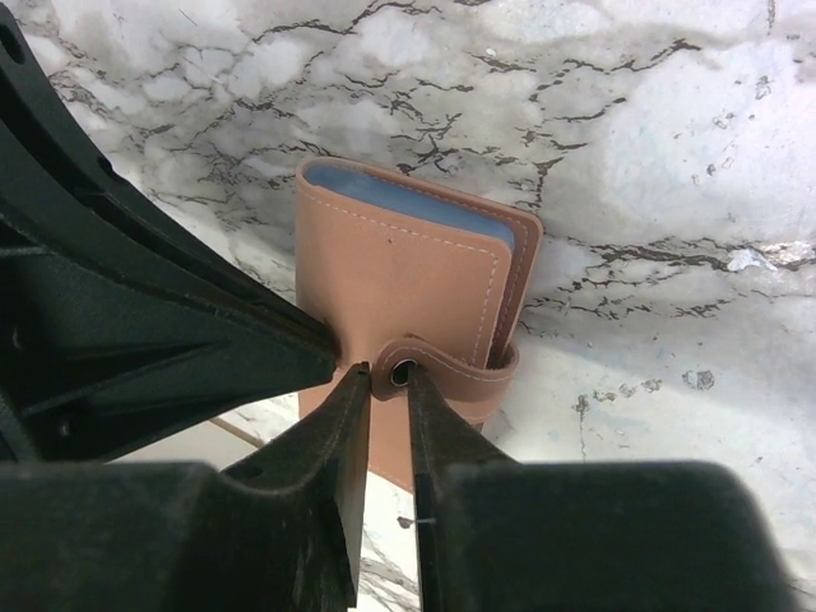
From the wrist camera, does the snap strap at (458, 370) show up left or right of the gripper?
Right, that's it.
